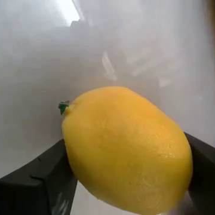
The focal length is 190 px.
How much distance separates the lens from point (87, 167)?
76 mm

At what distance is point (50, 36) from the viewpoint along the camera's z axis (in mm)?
111

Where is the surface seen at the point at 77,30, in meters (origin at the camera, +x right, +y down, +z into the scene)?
(-0.017, -0.045, 0.113)

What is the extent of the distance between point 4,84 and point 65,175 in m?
0.066

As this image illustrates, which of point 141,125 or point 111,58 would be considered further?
point 111,58

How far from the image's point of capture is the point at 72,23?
11.2cm

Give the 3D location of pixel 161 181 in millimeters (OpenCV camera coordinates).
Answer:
(20, 27, 71)

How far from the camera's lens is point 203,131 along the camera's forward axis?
14.6 cm

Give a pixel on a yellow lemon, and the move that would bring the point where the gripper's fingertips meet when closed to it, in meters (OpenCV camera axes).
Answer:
(125, 149), offset (-0.005, -0.004, -0.036)

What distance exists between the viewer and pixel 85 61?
0.118 metres

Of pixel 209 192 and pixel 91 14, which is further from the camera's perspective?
pixel 91 14

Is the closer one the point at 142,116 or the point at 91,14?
the point at 142,116

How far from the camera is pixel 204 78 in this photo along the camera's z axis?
0.137 m

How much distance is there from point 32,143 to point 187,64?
4.49 inches

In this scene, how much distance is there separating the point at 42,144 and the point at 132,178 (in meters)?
0.072

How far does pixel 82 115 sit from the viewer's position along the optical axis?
0.083 m

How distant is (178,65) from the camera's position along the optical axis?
13.1 cm

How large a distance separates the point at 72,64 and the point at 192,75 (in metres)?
0.082
